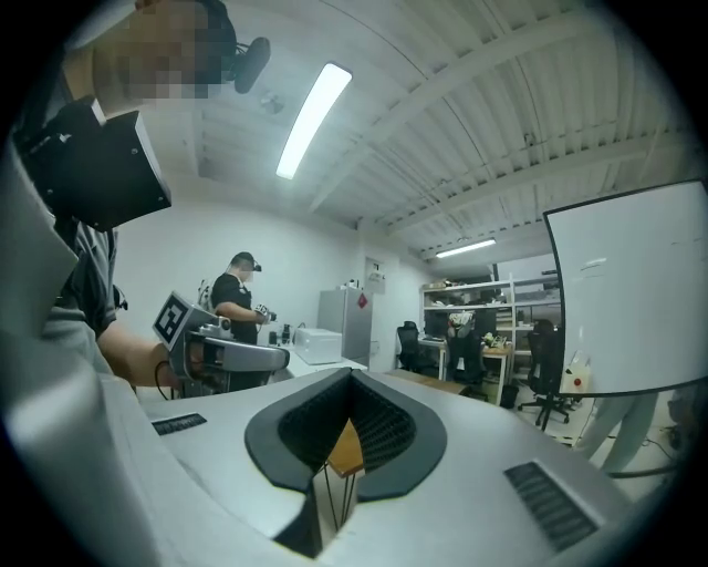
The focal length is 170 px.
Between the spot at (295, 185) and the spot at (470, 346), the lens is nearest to the spot at (470, 346).
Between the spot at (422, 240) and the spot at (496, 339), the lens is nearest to the spot at (496, 339).
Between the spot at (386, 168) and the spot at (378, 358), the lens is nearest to the spot at (386, 168).
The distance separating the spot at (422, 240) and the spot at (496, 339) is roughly 3.79 m.
